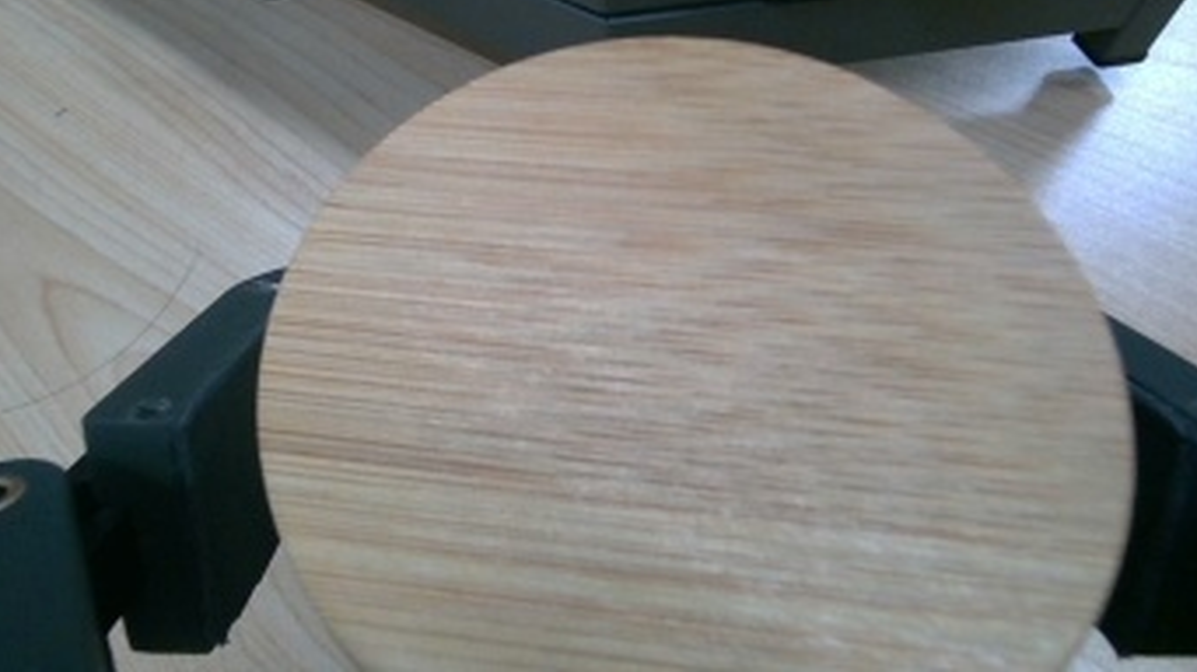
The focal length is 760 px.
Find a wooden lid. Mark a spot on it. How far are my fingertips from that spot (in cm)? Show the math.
Where the fingertips would meet: pixel (630, 296), depth ≈ 11.2 cm
Wooden lid: pixel (694, 358), depth ≈ 6.5 cm
Forward = object depth - fingertip depth = 6.5 - 11.2 = -4.7 cm
Right of the fingertips ≈ 0.2 cm
Down from the fingertips ≈ 0.3 cm
Distance = √(forward² + right² + down²) = √((-4.7)² + 0.2² + 0.3²) = 4.7 cm
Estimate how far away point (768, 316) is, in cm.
6.6
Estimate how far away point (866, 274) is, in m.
0.07
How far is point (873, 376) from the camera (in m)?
0.06
